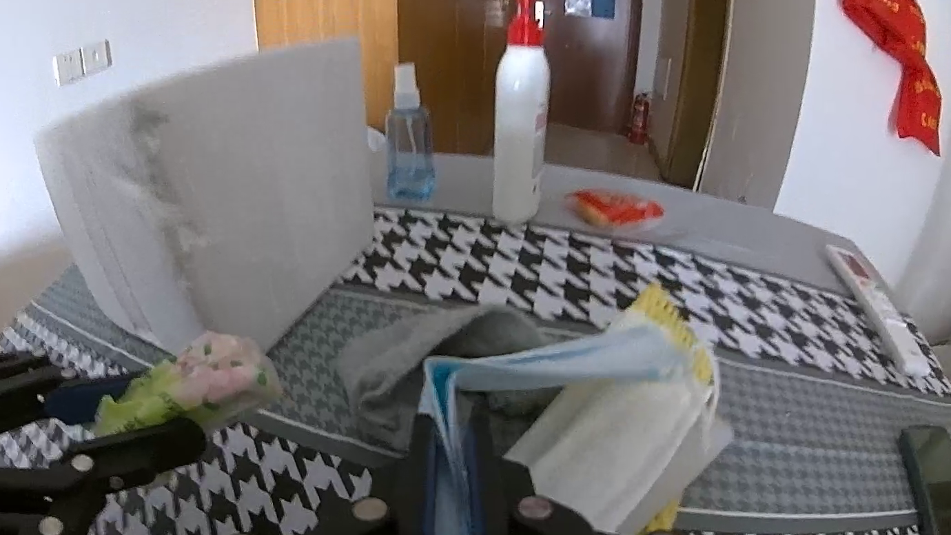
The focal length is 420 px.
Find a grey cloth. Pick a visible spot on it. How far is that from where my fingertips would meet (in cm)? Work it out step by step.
Where the fingertips would meet: at (453, 434), depth ≈ 12.9 cm
Grey cloth: at (378, 363), depth ≈ 16.6 cm
Forward = object depth - fingertip depth = 16.6 - 12.9 = 3.7 cm
Right of the fingertips ≈ -3.0 cm
Down from the fingertips ≈ -1.8 cm
Distance = sqrt(forward^2 + right^2 + down^2) = sqrt(3.7^2 + (-3.0)^2 + (-1.8)^2) = 5.1 cm
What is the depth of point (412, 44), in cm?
125.7
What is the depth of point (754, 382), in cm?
20.6
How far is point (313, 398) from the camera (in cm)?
20.7
